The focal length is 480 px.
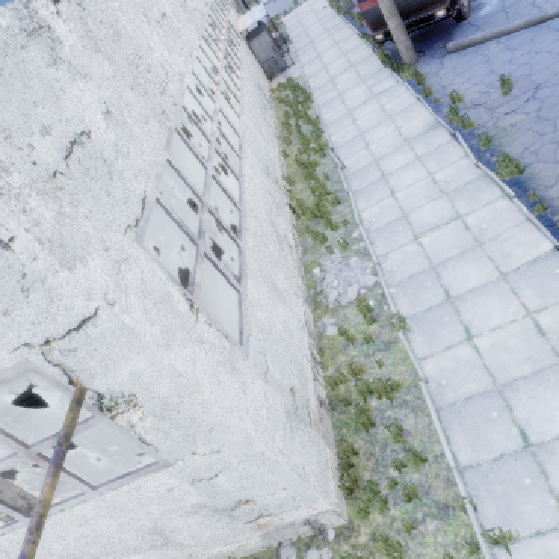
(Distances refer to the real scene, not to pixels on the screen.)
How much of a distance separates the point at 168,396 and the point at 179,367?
48 cm

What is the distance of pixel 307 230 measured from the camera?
12.8m

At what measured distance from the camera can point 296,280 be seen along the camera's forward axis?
1133cm

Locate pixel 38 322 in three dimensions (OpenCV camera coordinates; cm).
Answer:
(-243, 41, 479)

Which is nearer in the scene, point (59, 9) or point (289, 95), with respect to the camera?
point (59, 9)

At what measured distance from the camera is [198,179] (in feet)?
66.8

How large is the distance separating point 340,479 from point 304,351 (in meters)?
2.44

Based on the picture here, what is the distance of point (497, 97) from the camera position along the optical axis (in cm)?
1278

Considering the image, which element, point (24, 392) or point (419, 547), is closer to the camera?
point (419, 547)

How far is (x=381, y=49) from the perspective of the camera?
17.9m

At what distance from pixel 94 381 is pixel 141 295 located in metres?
1.09

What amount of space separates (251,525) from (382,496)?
200 cm

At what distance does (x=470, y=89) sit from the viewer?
1375 cm

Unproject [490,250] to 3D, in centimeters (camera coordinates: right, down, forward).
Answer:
(406, -63, 963)

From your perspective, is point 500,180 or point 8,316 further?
point 500,180

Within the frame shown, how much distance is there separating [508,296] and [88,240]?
7162mm

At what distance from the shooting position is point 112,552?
7.98 meters

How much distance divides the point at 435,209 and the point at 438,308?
9.44 ft

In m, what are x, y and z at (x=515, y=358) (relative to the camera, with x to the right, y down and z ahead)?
(3.69, 1.19, 8.01)

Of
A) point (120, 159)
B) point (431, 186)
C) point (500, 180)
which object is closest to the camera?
point (120, 159)

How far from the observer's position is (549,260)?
882cm

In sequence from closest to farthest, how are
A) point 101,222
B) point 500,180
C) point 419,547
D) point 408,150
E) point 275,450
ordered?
point 101,222 → point 275,450 → point 419,547 → point 500,180 → point 408,150

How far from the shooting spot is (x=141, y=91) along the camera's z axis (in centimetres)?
793
